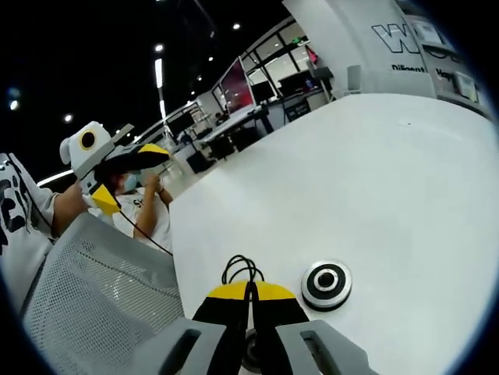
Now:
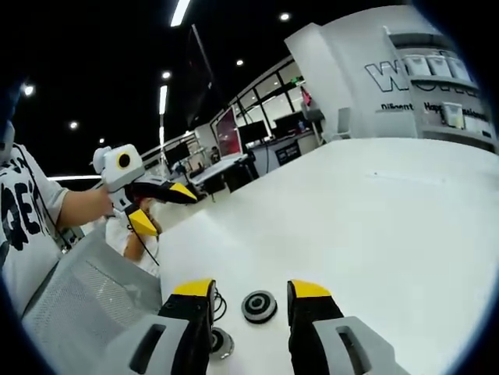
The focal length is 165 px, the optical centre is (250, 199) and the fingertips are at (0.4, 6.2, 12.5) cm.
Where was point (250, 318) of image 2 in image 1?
[316, 303]
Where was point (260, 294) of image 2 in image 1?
[329, 267]
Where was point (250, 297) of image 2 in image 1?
[314, 271]
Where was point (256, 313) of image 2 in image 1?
[324, 297]
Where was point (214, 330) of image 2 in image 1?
[253, 333]
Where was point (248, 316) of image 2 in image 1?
[312, 300]
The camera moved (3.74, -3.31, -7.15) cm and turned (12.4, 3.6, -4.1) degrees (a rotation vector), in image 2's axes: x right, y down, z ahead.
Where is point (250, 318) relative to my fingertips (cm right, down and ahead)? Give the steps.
Same point in image 1: (316, 303)
Lens distortion: too large to triangulate
Depth ≈ 15.3 cm
Right of the camera ≈ 0.0 cm
Down from the camera ≈ 13.5 cm
Offset = (right, down, depth) − fingertips = (0.0, 13.5, 15.3) − (0.4, 6.2, 12.5) = (-0.4, 7.3, 2.8) cm
Between the fingers? no
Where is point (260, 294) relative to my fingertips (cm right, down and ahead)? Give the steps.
Same point in image 1: (329, 267)
Lens distortion: too large to triangulate
Depth ≈ 17.6 cm
Right of the camera ≈ 1.1 cm
Down from the camera ≈ 11.5 cm
Offset = (right, down, depth) − fingertips = (1.1, 11.5, 17.6) − (0.4, 6.2, 12.5) = (0.7, 5.3, 5.1) cm
Between the fingers? no
